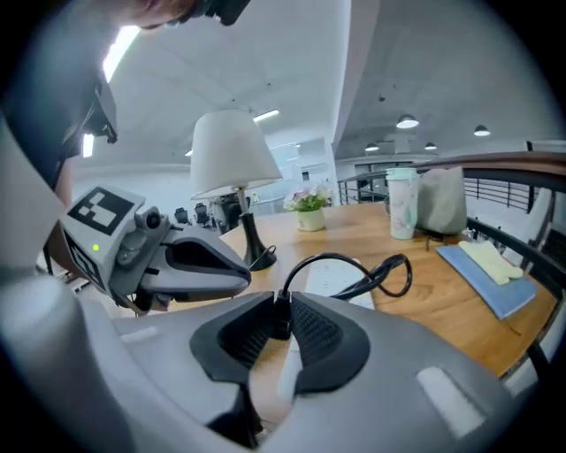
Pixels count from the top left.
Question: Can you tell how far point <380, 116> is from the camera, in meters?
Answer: Roughly 2.912 m.

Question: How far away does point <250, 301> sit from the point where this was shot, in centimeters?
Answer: Roughly 8.8 cm.

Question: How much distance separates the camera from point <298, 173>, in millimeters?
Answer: Roughly 4017 mm.

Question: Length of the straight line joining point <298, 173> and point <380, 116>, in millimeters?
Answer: Roughly 3316 mm.

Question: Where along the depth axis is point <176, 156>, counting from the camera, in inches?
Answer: Roughly 149.9 in.

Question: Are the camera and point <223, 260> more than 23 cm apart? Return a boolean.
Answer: False

